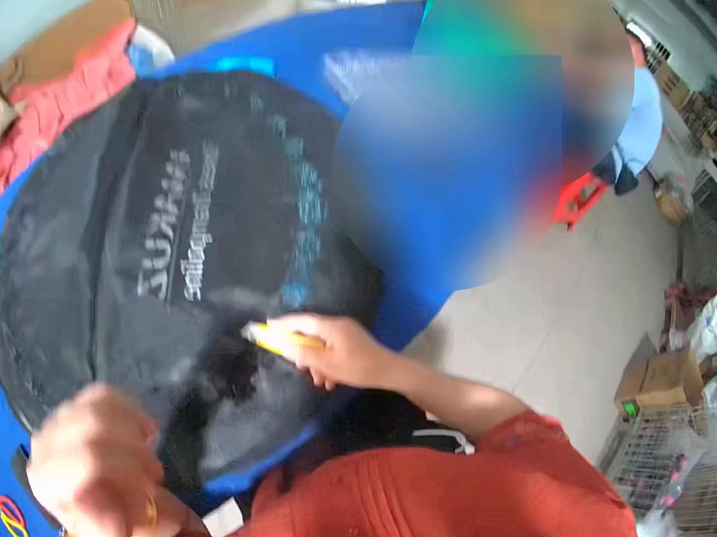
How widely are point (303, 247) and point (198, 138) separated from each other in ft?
1.057

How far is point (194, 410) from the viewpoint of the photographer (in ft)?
1.075

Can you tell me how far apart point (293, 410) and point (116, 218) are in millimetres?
444

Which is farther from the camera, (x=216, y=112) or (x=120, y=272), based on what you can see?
(x=216, y=112)

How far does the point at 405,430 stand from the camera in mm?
401

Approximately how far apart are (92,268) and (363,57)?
770 mm

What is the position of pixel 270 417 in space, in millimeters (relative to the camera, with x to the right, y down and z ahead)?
(-111, 193, 353)

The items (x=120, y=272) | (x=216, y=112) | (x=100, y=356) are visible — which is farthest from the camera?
(x=216, y=112)

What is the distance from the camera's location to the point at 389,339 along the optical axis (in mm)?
455

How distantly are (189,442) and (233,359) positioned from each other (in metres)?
0.135

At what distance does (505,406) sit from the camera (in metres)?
0.352

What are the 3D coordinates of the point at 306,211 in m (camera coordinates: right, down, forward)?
(-0.082, -0.092, 0.487)

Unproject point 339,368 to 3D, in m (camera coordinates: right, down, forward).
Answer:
(-0.021, 0.118, 0.350)

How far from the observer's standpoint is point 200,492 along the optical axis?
0.957ft

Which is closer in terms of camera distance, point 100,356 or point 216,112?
point 100,356

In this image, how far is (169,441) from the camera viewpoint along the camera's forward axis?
303mm

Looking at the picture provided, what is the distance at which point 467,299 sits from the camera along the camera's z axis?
4.214 ft

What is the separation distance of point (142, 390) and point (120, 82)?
1.214 metres

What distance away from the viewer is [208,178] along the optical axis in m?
0.476

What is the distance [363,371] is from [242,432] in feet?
0.587

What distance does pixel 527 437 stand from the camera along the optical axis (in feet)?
0.922

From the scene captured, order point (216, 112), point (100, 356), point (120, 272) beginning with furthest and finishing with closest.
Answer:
1. point (216, 112)
2. point (120, 272)
3. point (100, 356)
